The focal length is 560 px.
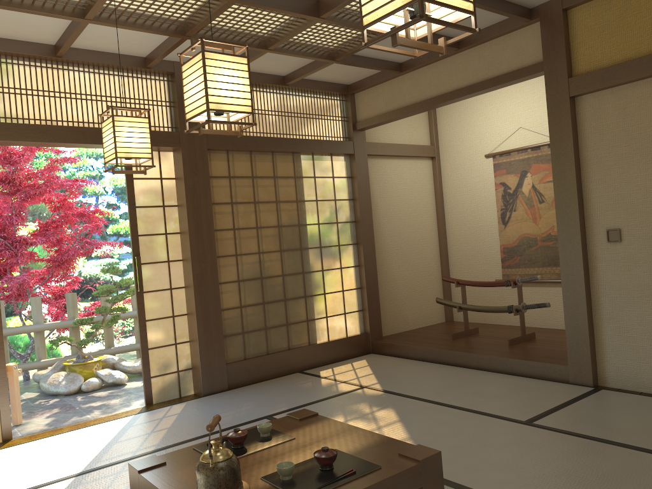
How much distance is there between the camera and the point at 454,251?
7.08m

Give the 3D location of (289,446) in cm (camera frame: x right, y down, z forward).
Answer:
(-17, 95, 264)

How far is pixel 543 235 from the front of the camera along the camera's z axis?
609 centimetres

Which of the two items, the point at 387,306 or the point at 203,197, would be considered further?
the point at 387,306

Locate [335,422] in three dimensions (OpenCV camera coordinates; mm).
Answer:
(48, 926, 2937)

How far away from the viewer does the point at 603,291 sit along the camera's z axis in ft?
14.1

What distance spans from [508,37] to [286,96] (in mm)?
2245

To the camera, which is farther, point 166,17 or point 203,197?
point 203,197

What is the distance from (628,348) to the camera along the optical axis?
4168 mm

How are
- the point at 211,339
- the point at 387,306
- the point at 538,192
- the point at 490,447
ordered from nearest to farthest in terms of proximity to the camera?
the point at 490,447, the point at 211,339, the point at 538,192, the point at 387,306

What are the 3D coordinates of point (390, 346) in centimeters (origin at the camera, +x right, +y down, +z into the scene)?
(69, 110, 607)

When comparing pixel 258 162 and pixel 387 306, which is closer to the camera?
pixel 258 162

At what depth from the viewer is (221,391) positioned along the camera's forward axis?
5139 millimetres

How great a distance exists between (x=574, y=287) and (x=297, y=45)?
9.81ft

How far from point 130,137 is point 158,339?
7.52ft

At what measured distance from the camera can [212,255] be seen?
5.15 meters

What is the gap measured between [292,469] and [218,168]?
11.8 feet

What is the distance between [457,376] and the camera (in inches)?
195

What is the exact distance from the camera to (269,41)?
460 centimetres

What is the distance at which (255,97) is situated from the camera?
18.4 ft

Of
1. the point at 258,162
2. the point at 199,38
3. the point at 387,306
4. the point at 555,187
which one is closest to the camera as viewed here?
the point at 199,38

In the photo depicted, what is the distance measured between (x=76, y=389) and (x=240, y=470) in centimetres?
448

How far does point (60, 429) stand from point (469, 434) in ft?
10.2
